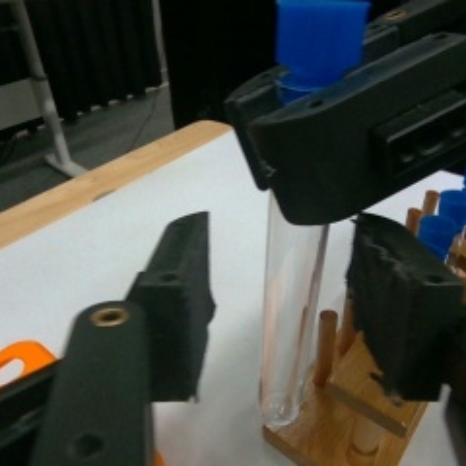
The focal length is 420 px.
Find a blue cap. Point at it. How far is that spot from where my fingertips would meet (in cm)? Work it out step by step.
Where the fingertips would meet: at (278, 261), depth: about 11.4 cm
Blue cap: at (321, 24), depth: about 7.5 cm
Ahead = object depth - fingertip depth = 7.5 - 11.4 = -3.9 cm
Right of the fingertips: about 0.4 cm
Down from the fingertips: about -4.5 cm
Distance = sqrt(ahead^2 + right^2 + down^2) = sqrt((-3.9)^2 + 0.4^2 + (-4.5)^2) = 6.0 cm
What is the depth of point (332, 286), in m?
0.341
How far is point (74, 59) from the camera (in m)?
2.149
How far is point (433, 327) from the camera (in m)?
0.072
